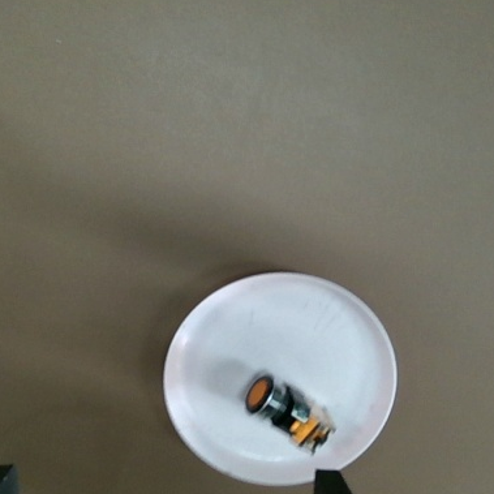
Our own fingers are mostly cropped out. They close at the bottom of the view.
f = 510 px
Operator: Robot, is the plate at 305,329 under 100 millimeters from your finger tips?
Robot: No
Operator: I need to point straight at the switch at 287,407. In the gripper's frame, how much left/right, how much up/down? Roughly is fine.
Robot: 8 centimeters to the right, then 5 centimeters down
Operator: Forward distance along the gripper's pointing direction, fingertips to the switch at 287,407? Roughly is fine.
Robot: 23 centimeters
